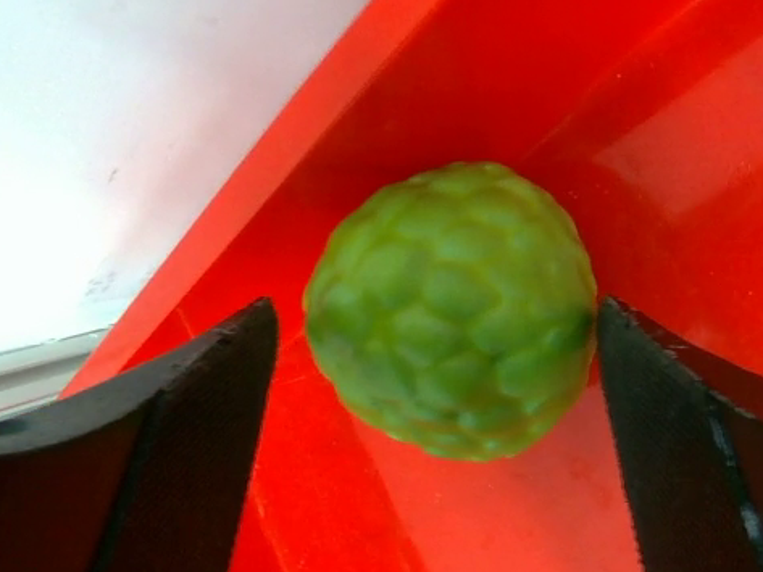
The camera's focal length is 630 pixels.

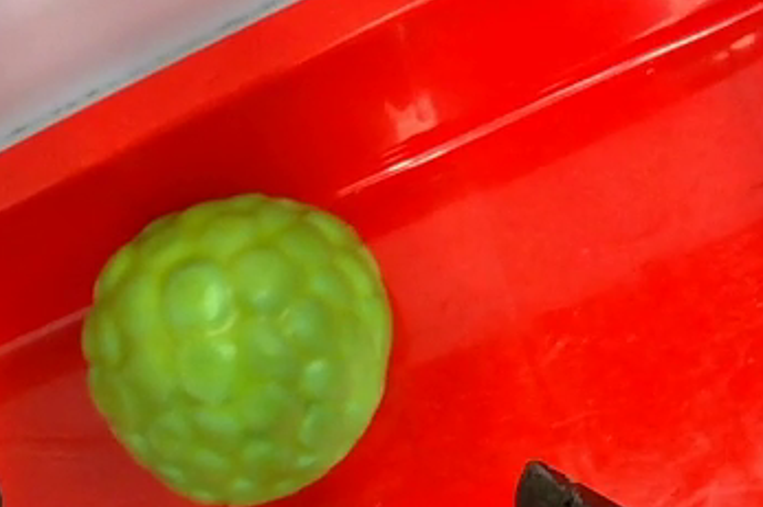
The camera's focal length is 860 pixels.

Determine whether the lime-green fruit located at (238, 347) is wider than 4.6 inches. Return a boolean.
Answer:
false
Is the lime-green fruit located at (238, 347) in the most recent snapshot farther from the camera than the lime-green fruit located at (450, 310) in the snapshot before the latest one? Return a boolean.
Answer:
true
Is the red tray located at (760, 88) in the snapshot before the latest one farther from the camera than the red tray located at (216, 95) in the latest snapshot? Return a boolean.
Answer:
false
